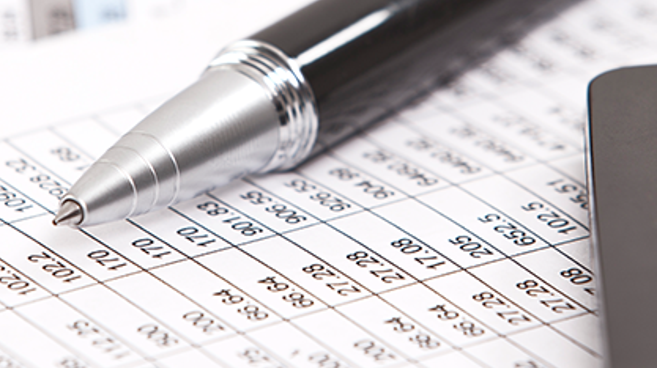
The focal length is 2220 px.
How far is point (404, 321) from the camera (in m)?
0.229
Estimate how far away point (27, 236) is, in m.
0.240
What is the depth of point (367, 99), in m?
0.259
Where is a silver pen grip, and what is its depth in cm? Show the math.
Location: (204, 137)
Opposite edges: (55, 222), (304, 80)
Apparent size = √((304 − 55)² + (222 − 80)²) = 287 px
Real size ≈ 3.2 cm
Distance from the camera = focal length × real size / apparent size = 2220 × 3.2 / 287 = 24.8 cm
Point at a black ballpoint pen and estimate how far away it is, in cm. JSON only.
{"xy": [391, 38], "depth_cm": 26.2}
